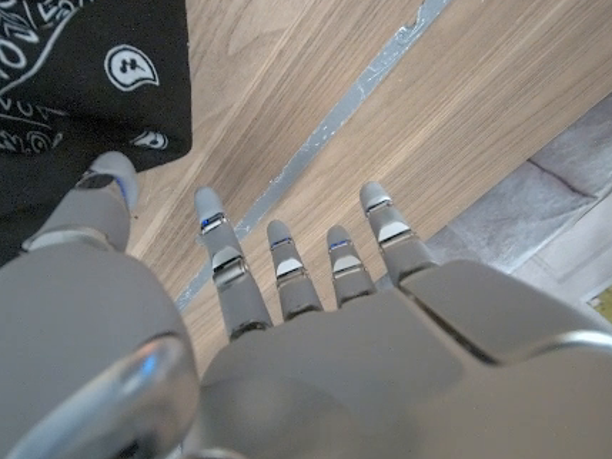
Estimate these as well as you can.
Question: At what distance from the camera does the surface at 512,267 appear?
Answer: 410 mm

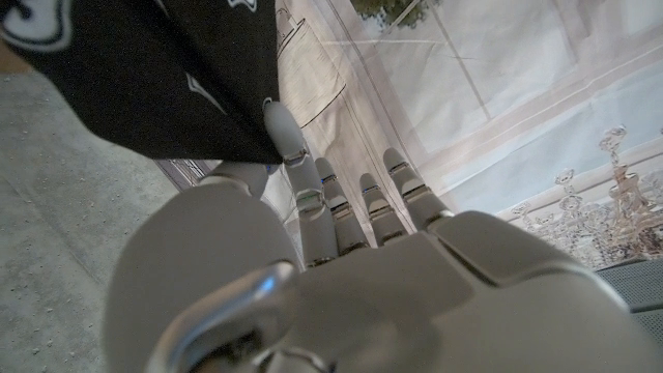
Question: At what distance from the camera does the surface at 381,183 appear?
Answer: 369 mm

